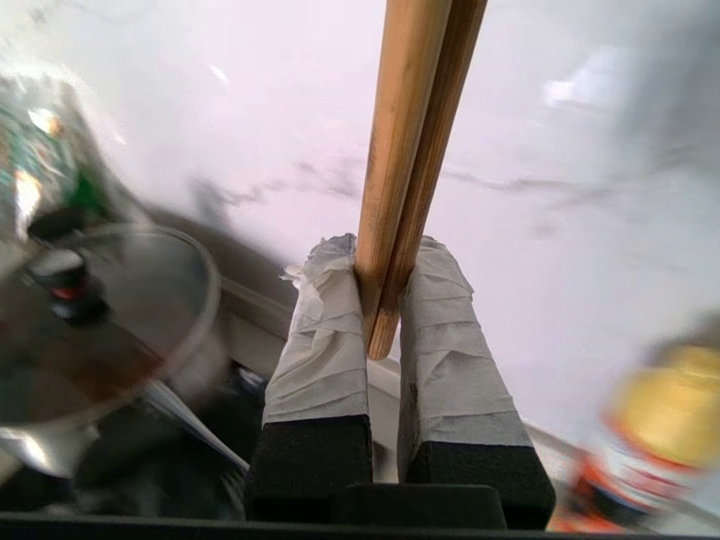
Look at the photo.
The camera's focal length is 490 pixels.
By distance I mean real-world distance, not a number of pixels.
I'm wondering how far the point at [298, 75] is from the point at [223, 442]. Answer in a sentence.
The distance of the point at [223, 442] from the point at [298, 75] is about 31.7 cm.
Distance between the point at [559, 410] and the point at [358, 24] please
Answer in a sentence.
From the point at [559, 410] to the point at [358, 24] it is 33.6 cm.
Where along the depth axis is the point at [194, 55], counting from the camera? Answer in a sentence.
The point at [194, 55] has a depth from the camera of 40.5 cm.
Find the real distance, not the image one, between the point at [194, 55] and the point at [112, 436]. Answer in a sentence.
The real-world distance between the point at [194, 55] and the point at [112, 436] is approximately 31.6 cm.
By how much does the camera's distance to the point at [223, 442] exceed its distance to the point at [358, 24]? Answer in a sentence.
The depth gap between the point at [358, 24] and the farther point at [223, 442] is 11.5 cm.
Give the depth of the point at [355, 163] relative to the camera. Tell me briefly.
The point at [355, 163] is at a depth of 38.1 cm.
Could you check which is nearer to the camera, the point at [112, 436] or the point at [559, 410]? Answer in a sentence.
Measured from the camera, the closer of the point at [112, 436] and the point at [559, 410] is the point at [112, 436].
